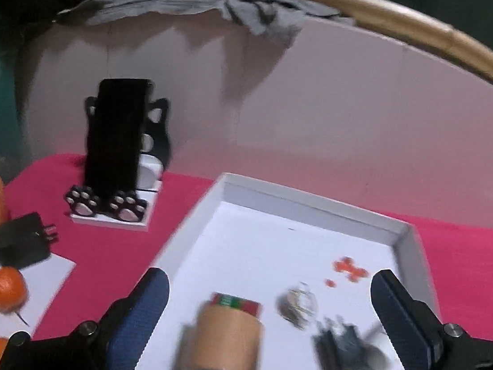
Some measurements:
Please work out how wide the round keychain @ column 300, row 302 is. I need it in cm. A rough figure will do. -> About 3 cm
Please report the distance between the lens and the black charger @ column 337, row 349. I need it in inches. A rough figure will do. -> About 8 in
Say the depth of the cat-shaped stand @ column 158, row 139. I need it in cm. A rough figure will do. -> About 33 cm
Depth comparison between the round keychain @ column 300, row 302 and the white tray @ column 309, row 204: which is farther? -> The white tray
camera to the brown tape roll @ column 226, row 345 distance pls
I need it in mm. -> About 159 mm
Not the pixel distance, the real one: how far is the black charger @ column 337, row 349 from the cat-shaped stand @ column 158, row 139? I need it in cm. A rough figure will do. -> About 31 cm
